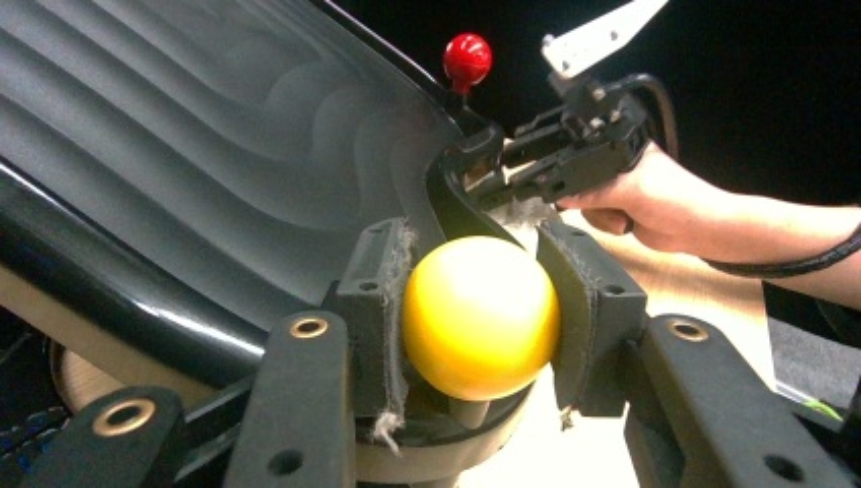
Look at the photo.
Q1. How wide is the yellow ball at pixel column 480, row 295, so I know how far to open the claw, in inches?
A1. ~1.2 in.

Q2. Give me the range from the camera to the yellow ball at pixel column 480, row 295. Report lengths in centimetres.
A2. ~8.6 cm.

